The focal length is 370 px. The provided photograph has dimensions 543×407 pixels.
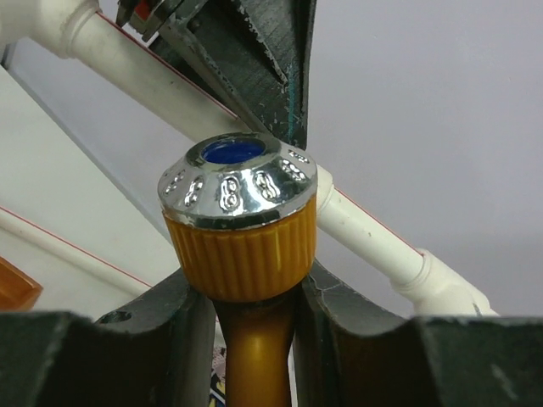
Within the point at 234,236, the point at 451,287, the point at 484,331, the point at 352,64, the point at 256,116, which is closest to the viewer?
the point at 484,331

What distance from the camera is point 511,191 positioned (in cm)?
48.1

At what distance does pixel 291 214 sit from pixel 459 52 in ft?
1.562

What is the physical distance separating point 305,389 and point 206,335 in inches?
1.11

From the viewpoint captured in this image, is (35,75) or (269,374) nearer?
(269,374)

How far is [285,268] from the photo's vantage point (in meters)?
0.086

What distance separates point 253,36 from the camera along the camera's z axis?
14.0 cm

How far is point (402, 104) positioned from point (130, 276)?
1.485 ft

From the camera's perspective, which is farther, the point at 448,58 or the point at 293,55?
the point at 448,58

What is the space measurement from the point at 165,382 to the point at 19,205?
1.882ft

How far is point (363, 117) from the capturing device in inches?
20.25

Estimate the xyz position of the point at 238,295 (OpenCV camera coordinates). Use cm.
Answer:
(-0.8, 2.2, 8.7)

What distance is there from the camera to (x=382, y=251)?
231 millimetres

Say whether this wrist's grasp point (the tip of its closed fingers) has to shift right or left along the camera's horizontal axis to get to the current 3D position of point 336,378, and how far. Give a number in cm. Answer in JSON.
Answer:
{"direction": "right", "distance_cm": 1.8}

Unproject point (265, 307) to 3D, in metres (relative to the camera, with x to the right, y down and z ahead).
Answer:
(-0.002, 0.026, 0.092)

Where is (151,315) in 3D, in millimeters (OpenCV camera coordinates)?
(-24, 23, 73)

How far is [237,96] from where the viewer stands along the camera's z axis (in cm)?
14.7

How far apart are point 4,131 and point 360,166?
0.576 meters

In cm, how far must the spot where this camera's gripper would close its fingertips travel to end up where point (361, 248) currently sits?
10.4

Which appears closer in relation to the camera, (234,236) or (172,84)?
(234,236)

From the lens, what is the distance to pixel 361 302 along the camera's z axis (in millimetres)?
84

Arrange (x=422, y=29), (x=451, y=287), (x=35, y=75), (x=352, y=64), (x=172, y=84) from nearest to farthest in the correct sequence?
(x=172, y=84)
(x=451, y=287)
(x=422, y=29)
(x=352, y=64)
(x=35, y=75)

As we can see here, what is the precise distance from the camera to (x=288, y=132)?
0.546ft

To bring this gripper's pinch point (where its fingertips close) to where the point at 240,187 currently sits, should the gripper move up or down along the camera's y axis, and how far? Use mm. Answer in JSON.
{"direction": "up", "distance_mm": 21}

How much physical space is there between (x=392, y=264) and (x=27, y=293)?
401mm

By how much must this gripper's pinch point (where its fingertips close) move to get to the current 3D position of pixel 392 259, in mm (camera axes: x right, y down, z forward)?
(84, 18, 85)

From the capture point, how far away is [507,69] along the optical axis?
44.5 centimetres
